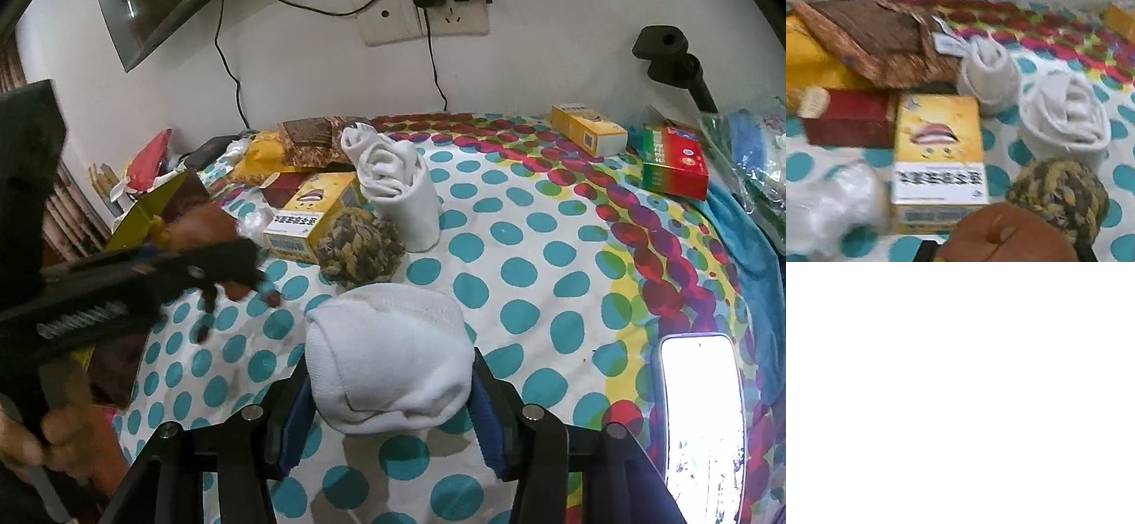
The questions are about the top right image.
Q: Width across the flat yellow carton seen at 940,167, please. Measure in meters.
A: roughly 0.051 m
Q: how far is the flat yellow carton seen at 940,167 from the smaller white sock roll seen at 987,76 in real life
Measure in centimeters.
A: roughly 6.5 cm
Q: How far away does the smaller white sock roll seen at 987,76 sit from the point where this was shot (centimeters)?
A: roughly 22.2 cm
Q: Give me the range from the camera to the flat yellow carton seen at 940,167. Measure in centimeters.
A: roughly 20.0 cm
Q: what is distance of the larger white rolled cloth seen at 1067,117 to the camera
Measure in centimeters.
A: roughly 20.7 cm
